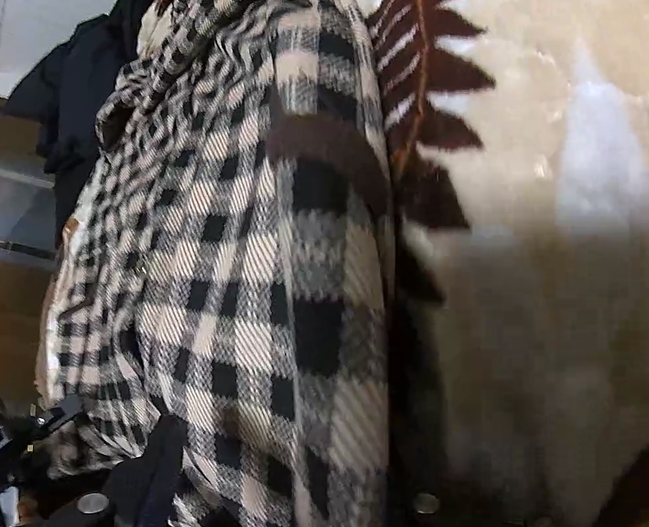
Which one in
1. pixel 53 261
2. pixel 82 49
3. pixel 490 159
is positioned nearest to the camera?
pixel 490 159

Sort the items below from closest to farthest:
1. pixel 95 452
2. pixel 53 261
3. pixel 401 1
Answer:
pixel 401 1 → pixel 95 452 → pixel 53 261

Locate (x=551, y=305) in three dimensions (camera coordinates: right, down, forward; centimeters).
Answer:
(4.9, 0.7, 7.7)

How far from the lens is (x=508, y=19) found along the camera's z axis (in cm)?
8.6

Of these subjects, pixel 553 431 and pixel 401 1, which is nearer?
pixel 553 431

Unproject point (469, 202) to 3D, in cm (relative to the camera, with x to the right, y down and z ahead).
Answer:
(3.6, -1.6, 9.5)

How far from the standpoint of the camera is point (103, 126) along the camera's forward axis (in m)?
0.39

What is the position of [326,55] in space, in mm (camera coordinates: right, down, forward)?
(3, -69, 121)

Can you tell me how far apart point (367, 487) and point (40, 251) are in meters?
1.35

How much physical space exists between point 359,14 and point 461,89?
0.07 metres

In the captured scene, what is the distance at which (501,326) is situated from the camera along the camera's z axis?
0.08m

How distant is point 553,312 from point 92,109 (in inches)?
28.97

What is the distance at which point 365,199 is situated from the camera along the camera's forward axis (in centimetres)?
9.9

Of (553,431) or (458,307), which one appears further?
(458,307)

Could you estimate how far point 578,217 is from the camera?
0.245ft

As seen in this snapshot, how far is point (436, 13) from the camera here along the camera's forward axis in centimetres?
10.7

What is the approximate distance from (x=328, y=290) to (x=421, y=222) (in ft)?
0.11

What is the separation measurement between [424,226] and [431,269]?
0.01 metres

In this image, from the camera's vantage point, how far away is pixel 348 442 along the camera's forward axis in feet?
0.25

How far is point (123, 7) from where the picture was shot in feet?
1.97

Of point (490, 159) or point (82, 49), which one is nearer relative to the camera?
point (490, 159)

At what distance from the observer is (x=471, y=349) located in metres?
0.09

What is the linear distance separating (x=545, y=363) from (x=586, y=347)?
0.01 m
